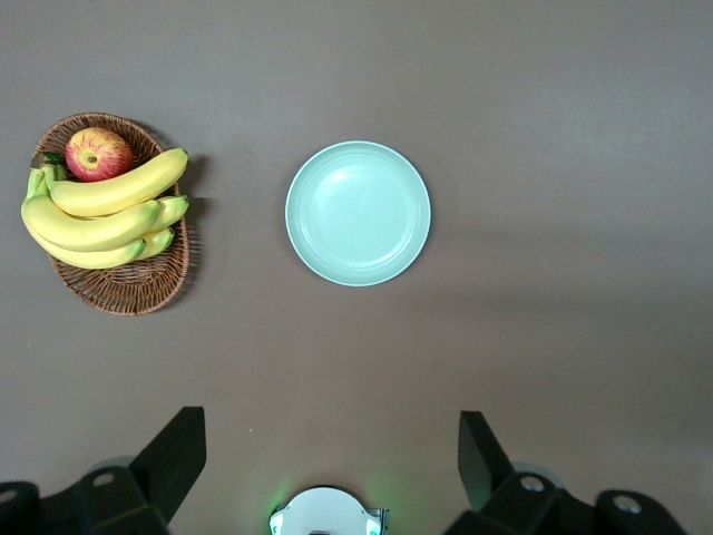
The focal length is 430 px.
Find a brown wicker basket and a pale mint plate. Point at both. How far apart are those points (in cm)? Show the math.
Brown wicker basket: pixel (135, 289), depth ≈ 63.8 cm
Pale mint plate: pixel (358, 211), depth ≈ 60.9 cm
Gap in the image plane ≈ 34.9 cm
Depth gap = 63.8 − 60.9 = 2.9 cm
Straight-line distance = √(gap in the image plane² + depth gap²) = √(34.9² + 2.9²) = 35.0 cm
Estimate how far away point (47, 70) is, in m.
0.576
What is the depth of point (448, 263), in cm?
62.8
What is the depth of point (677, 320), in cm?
64.3
